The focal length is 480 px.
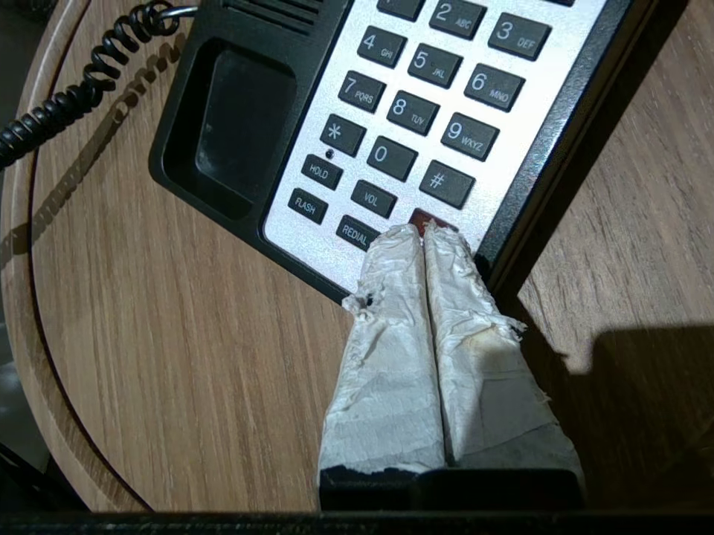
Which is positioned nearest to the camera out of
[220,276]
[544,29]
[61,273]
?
[544,29]

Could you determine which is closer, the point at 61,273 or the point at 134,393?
the point at 134,393

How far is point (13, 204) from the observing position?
289 mm

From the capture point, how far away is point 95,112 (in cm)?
27.3

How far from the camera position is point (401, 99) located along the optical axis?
5.75 inches

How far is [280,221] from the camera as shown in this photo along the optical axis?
0.171 m

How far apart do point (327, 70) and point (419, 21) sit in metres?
0.034

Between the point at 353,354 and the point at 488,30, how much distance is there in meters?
0.103

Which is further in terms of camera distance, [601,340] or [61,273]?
[61,273]

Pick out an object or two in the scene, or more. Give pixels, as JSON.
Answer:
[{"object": "red key", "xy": [422, 218]}]

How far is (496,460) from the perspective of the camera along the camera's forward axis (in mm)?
70

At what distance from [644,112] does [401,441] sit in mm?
144

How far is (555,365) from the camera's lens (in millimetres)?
157

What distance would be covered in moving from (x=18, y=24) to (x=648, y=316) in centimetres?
53.9

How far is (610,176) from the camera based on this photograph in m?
0.156

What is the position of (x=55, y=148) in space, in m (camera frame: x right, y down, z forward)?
(-0.174, -0.069, 0.284)

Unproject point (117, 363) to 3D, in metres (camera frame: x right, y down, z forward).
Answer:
(-0.118, 0.048, 0.243)

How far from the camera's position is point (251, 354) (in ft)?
0.686
